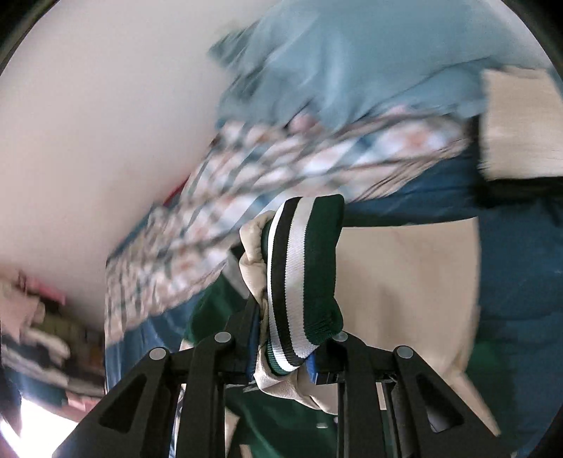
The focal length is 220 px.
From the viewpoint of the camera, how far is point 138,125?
0.857 metres

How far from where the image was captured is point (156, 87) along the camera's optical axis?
29.94 inches

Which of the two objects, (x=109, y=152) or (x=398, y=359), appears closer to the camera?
(x=398, y=359)

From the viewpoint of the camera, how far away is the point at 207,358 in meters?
0.061

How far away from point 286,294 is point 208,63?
1.187m

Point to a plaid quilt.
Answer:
[282,162]

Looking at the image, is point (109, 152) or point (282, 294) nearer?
point (282, 294)

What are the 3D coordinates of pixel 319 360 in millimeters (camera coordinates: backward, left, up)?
(-68, -14, -44)

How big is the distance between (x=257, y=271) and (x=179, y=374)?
5.9 centimetres

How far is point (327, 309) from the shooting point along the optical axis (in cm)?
6.8

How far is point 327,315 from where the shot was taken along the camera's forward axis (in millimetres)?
67

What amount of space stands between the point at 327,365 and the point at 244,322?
0.038 metres

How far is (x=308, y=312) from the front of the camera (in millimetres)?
67

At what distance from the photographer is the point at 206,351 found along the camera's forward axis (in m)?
0.064

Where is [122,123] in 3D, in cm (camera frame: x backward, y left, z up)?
(-80.5, 84.8, 61.1)

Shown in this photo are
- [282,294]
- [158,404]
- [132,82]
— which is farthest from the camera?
[132,82]

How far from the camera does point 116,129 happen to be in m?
0.807
